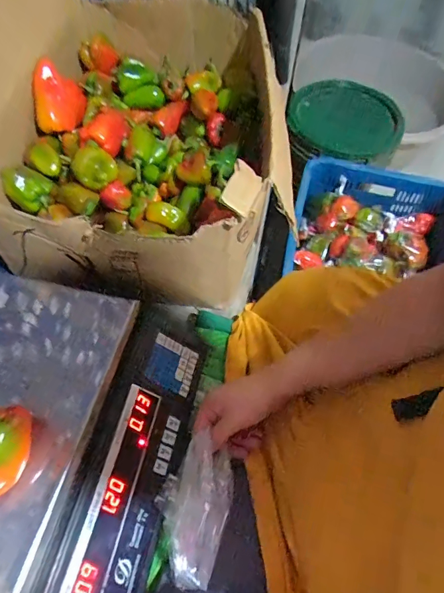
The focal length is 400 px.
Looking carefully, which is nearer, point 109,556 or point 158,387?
point 109,556

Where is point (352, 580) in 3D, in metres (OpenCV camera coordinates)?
(0.104, 0.227, 0.322)

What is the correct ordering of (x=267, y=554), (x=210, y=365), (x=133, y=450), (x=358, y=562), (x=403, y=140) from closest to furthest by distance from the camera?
1. (x=358, y=562)
2. (x=267, y=554)
3. (x=133, y=450)
4. (x=210, y=365)
5. (x=403, y=140)

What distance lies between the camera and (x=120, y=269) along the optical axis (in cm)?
48.3

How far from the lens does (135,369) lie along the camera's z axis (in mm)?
448

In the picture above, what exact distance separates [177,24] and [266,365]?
0.706 meters

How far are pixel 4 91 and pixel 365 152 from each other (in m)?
1.019

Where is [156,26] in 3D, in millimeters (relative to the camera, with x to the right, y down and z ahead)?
(-137, -566, 846)

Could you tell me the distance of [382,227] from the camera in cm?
96.4

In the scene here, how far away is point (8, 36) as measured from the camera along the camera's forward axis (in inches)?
29.34

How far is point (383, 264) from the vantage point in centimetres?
93.1

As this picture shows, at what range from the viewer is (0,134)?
0.863m

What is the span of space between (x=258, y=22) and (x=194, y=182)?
297 mm

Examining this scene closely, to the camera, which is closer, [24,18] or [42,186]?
[42,186]

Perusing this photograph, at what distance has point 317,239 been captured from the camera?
0.927 m

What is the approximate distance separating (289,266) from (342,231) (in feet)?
0.512

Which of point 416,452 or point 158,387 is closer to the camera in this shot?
point 416,452

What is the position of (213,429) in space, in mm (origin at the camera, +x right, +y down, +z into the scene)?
(-10, 153, 464)

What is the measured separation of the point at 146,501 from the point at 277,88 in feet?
2.489

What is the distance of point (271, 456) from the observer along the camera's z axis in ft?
1.454

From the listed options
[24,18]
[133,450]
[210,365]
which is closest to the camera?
[133,450]

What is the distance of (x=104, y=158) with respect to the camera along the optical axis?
0.577m

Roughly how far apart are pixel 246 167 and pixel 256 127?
523 millimetres
